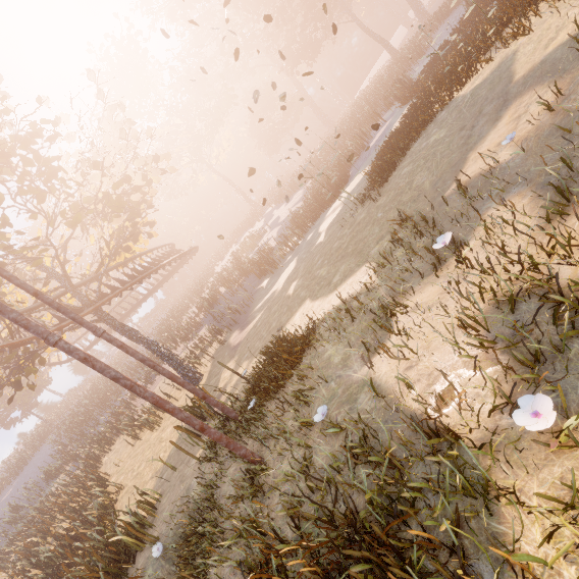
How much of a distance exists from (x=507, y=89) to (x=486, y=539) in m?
8.58

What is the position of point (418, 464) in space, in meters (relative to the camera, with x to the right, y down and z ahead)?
(1.19, 1.62, 2.94)

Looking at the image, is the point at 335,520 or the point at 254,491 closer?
the point at 335,520

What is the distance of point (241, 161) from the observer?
7187 centimetres

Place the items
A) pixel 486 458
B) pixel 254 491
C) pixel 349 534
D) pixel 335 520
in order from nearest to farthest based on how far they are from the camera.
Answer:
pixel 486 458, pixel 349 534, pixel 335 520, pixel 254 491

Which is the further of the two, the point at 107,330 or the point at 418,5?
the point at 418,5

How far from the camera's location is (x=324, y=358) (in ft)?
20.1

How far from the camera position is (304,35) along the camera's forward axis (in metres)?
41.4

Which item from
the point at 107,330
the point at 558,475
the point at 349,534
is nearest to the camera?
the point at 558,475

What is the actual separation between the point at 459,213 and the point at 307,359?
4062 millimetres

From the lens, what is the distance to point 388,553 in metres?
2.67

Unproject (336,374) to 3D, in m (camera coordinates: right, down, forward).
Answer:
(0.80, 1.43, 5.41)

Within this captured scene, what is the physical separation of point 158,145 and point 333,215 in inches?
1744

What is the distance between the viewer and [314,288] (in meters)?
10.3

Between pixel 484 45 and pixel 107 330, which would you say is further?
pixel 107 330

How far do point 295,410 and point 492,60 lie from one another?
1012cm

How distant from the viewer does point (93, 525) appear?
46.5 feet

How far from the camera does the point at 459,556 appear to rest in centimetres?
210

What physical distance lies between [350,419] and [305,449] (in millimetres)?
742

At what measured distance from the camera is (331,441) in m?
4.31

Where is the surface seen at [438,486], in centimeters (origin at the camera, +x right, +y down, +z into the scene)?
(125, 165, 265)

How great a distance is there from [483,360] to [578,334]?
765 mm

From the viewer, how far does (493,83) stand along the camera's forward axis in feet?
25.9
